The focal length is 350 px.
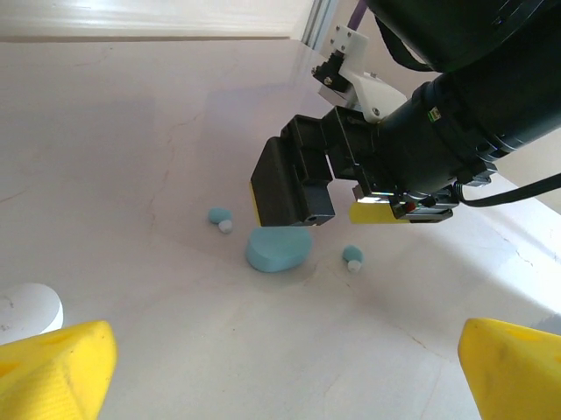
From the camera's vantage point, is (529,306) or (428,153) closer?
(428,153)

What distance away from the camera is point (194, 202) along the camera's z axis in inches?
13.36

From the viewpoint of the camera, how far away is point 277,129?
0.49m

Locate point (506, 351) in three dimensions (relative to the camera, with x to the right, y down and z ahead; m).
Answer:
(0.050, 0.031, 0.075)

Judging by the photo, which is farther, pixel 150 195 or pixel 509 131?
pixel 150 195

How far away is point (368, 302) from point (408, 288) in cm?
5.4

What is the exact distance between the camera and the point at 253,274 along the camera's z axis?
0.30 m

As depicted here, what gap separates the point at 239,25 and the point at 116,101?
39.1 centimetres

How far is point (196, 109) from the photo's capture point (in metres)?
0.46

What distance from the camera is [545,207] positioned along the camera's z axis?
55.8 cm

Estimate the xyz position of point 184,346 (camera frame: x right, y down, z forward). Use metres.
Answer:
(-0.067, 0.095, 0.240)

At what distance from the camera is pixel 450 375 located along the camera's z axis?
284 millimetres

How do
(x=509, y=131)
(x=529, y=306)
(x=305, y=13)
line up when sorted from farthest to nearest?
(x=305, y=13)
(x=529, y=306)
(x=509, y=131)

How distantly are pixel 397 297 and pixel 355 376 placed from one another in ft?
0.32

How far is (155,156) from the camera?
37.2 cm

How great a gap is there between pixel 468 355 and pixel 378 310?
231 millimetres

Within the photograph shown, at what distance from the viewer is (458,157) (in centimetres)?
18.0
